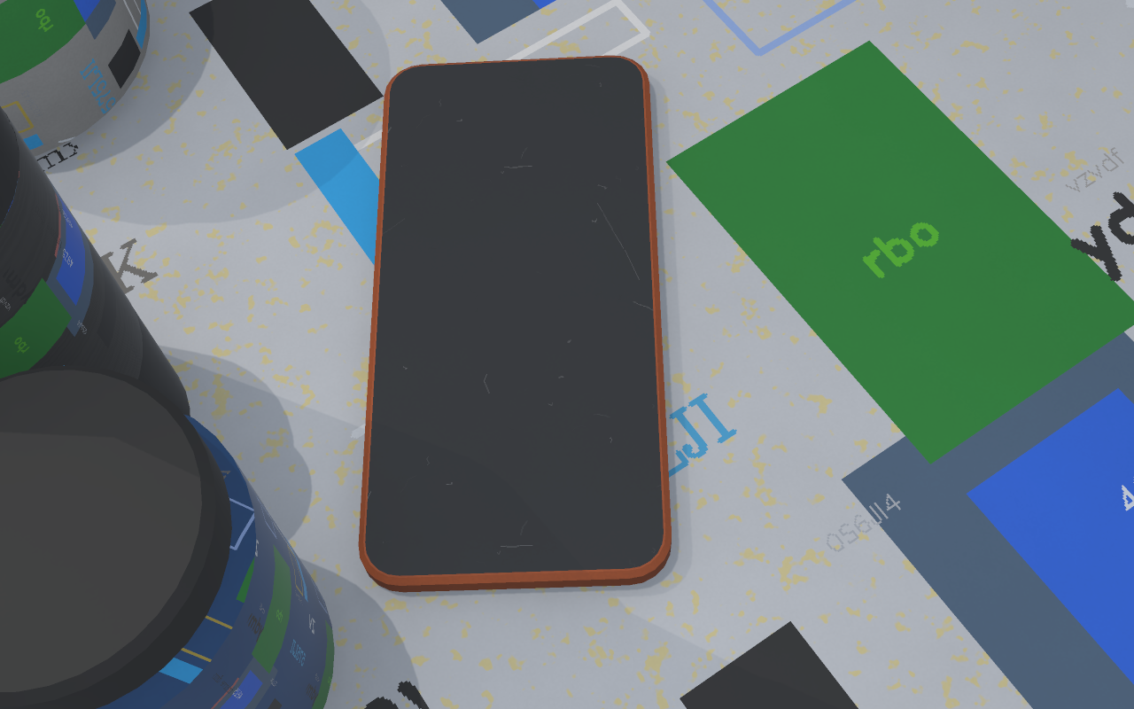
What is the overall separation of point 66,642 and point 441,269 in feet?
0.543

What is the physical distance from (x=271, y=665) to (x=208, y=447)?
0.048 m

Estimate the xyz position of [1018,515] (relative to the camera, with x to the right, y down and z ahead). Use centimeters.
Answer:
(11.1, 4.0, 35.6)

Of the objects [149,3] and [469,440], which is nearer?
[469,440]

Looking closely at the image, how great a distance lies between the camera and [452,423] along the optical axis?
1.206 ft

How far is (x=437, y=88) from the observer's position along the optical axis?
41.7 cm

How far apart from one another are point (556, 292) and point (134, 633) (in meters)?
0.165

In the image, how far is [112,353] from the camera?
327 mm

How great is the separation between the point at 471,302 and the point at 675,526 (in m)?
0.081

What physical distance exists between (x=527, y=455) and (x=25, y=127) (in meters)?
0.174

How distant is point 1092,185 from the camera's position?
0.399m

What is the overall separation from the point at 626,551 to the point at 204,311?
0.450 ft

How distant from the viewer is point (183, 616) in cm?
25.6

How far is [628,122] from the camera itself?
408mm

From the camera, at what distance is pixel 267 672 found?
0.968 feet

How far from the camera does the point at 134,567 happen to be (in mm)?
255

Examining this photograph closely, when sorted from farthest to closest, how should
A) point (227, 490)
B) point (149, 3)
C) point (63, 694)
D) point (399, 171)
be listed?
1. point (149, 3)
2. point (399, 171)
3. point (227, 490)
4. point (63, 694)

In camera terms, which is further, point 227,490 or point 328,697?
point 328,697

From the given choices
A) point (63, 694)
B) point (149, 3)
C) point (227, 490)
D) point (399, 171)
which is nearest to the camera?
point (63, 694)

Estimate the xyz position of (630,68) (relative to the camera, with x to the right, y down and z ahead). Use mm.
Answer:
(18, -82, 417)

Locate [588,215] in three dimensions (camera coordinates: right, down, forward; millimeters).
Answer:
(6, -38, 394)

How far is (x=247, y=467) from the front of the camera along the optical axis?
374 millimetres
